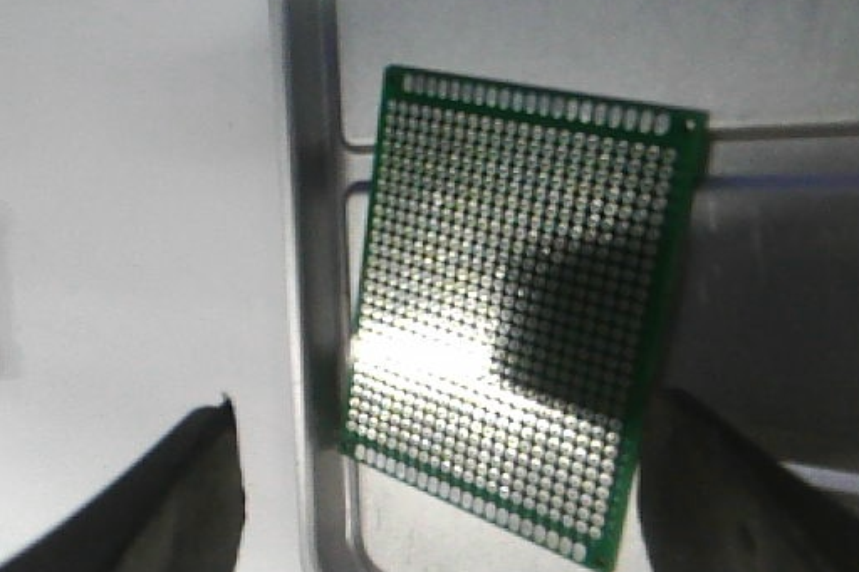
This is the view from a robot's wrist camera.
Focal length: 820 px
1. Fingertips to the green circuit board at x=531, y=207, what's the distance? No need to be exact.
Around 5 centimetres to the green circuit board.
